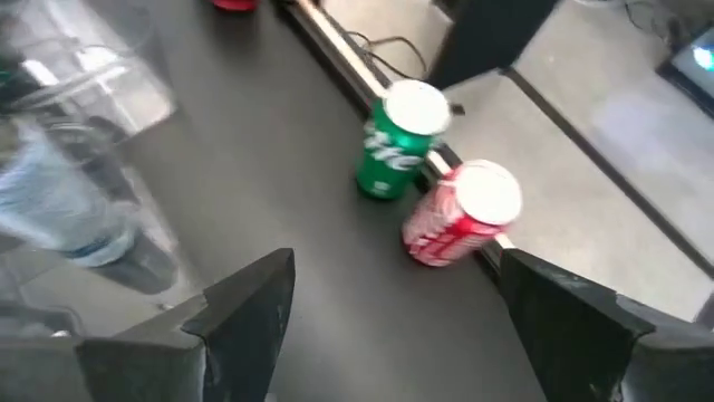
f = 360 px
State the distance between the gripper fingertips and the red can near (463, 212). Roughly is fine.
7 inches.
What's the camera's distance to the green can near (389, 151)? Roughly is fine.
12 inches.
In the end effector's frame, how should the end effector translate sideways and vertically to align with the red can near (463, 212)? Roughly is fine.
3 inches right, then 2 inches down.
